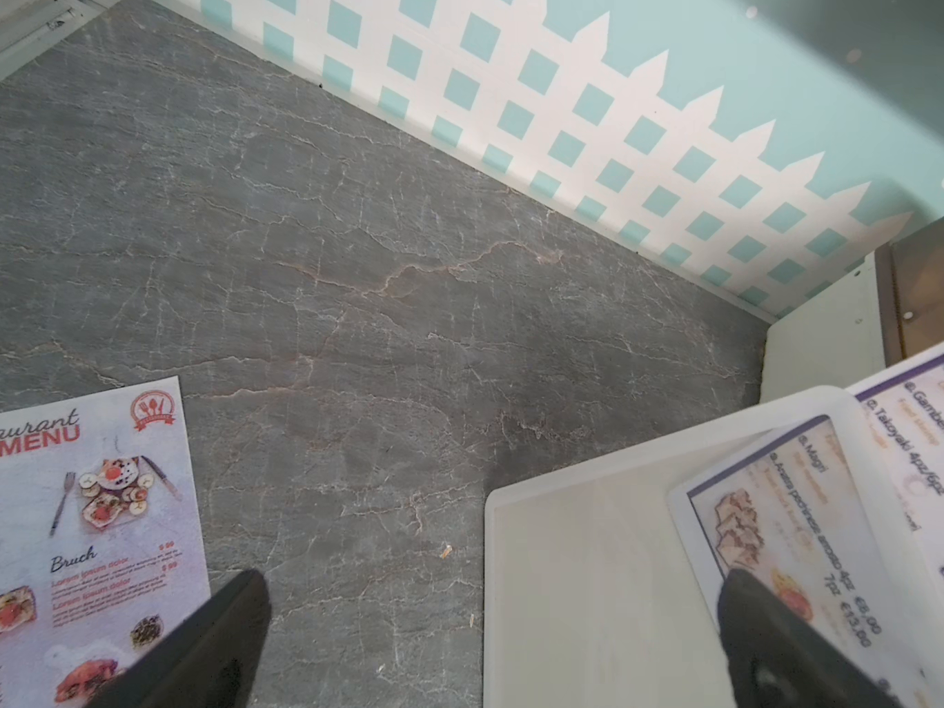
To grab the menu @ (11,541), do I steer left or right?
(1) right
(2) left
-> 2
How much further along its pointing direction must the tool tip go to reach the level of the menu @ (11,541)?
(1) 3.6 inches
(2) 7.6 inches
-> 1
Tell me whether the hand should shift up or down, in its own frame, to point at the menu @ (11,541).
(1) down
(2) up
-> 1
